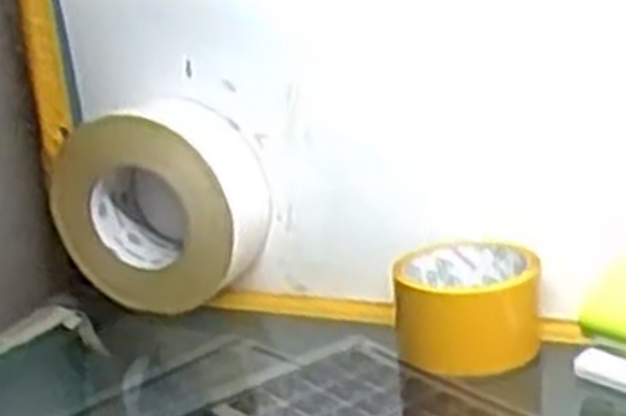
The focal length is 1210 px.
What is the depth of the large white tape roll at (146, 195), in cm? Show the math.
Edges: (49, 207), (272, 207)
Physical size ≈ 15.9 cm
Apparent size = 272 - 49 = 223 px
Distance from the camera = focal length * physical size / apparent size = 1210 * 15.9 / 223 = 86.3 cm
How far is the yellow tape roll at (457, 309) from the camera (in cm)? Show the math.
Edges: (394, 307), (540, 307)
Physical size ≈ 9.0 cm
Apparent size = 540 - 394 = 146 px
Distance from the camera = focal length * physical size / apparent size = 1210 * 9.0 / 146 = 74.6 cm
